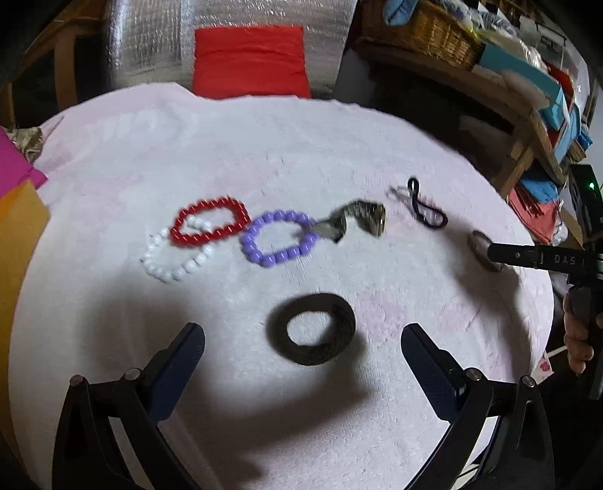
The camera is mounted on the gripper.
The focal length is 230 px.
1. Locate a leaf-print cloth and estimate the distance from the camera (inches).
I can't spot any leaf-print cloth.
